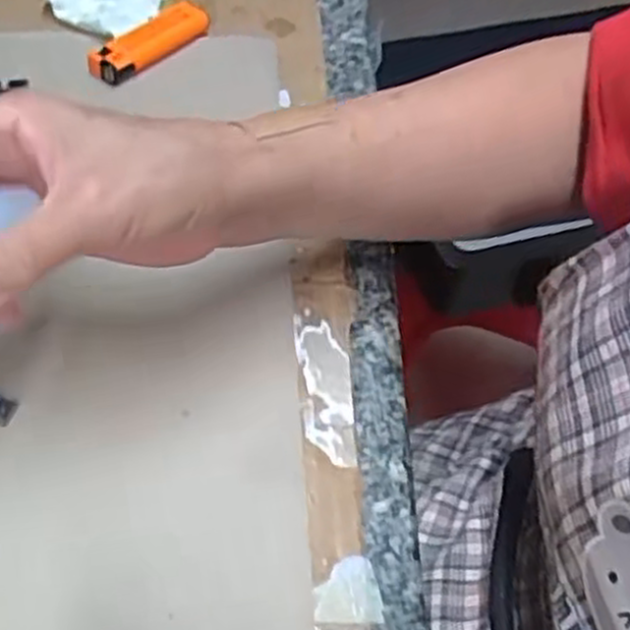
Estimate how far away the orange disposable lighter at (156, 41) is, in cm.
47.1
